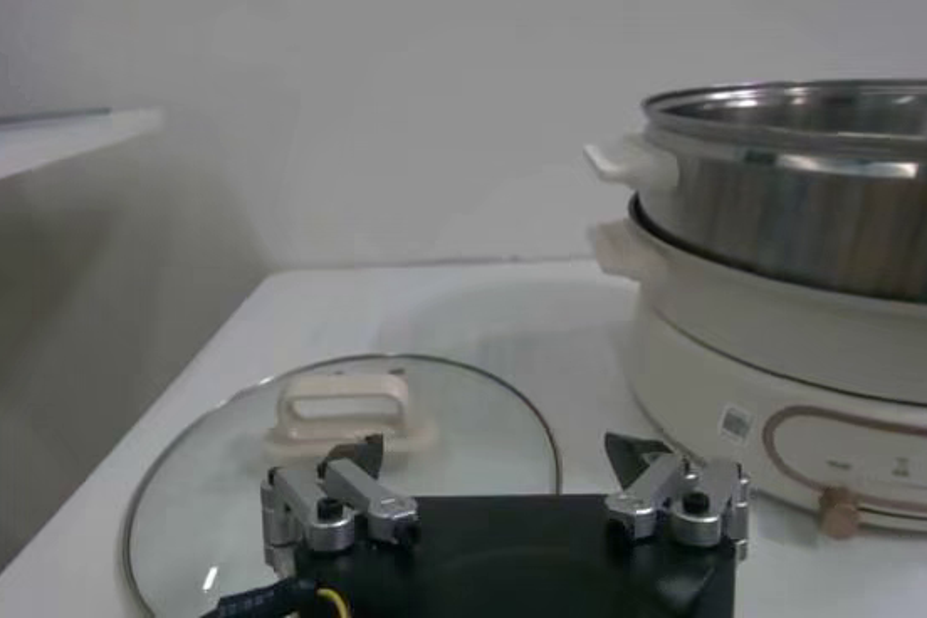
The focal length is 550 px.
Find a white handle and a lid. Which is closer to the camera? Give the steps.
White handle: pixel (627, 162), depth ~ 33.0 cm
Lid: pixel (467, 437), depth ~ 40.8 cm
Compare the depths: 33.0 < 40.8
Answer: white handle
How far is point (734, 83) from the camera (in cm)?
61.9
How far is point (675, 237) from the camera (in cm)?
32.8
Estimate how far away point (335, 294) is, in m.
0.648
